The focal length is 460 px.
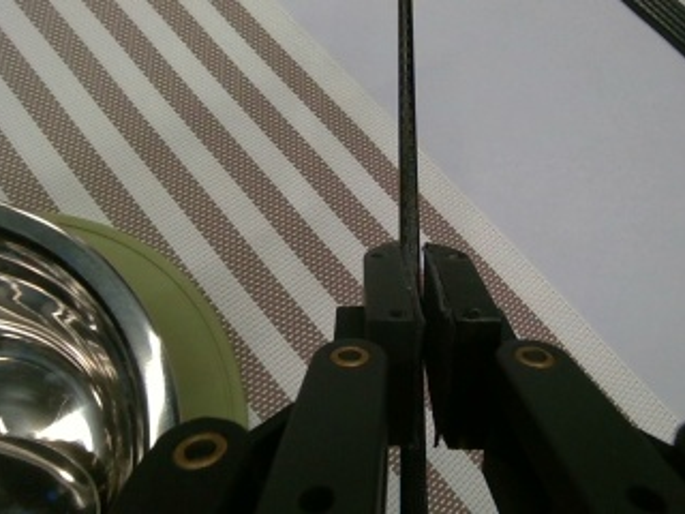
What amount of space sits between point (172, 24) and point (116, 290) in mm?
147

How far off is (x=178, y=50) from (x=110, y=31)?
0.099ft

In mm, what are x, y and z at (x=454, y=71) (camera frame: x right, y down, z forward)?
(53, -87, 214)

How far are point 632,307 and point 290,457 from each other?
176mm

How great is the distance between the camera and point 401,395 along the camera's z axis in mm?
78

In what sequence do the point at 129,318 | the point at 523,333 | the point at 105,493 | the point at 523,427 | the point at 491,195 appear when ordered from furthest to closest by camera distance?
the point at 491,195 → the point at 523,333 → the point at 105,493 → the point at 129,318 → the point at 523,427

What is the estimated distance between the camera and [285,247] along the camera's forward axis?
0.176m

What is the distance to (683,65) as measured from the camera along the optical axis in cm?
23.1

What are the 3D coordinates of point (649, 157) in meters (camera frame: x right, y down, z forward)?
(0.143, -0.047, 0.207)

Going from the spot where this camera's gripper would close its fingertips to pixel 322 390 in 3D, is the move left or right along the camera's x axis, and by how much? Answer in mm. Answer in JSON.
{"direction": "left", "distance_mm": 20}

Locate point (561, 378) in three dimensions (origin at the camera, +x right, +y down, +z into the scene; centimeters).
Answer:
(3.1, 1.7, 6.4)

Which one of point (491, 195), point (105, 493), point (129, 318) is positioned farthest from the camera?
point (491, 195)

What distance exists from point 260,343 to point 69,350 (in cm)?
5.6

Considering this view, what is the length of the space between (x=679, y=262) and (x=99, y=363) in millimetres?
220

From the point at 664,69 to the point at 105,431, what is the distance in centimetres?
29.3

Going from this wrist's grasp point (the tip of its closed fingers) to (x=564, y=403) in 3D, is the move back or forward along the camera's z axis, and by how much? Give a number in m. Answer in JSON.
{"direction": "back", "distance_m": 0.053}

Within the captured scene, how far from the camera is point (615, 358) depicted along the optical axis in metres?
0.171

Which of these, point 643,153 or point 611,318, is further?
point 643,153

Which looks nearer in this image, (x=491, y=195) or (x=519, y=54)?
(x=491, y=195)

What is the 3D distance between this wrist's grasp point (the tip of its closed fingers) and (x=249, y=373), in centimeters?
7.5

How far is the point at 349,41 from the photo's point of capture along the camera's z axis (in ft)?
0.704

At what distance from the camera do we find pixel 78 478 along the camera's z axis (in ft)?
0.432

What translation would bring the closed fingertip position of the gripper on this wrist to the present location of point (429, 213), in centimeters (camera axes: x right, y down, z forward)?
(1.8, -2.4, 7.4)

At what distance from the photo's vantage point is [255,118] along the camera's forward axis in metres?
0.194

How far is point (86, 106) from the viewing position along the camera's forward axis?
7.48 inches

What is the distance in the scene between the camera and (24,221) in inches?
4.62

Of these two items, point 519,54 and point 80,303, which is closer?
point 80,303
